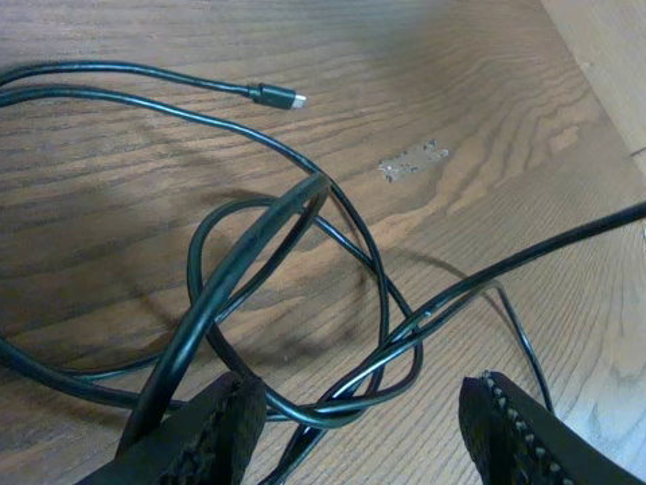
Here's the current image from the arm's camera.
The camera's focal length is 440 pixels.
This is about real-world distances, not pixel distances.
distance from pixel (x=548, y=89) to pixel (x=599, y=276)? Answer: about 247 millimeters
How far off is pixel (x=80, y=186) from whoever took this picture? Answer: about 175 millimeters
What's the depth to pixel (x=102, y=229)? Answer: about 174 millimeters
Quick one: depth of pixel (x=245, y=201)? Answer: about 211 millimeters
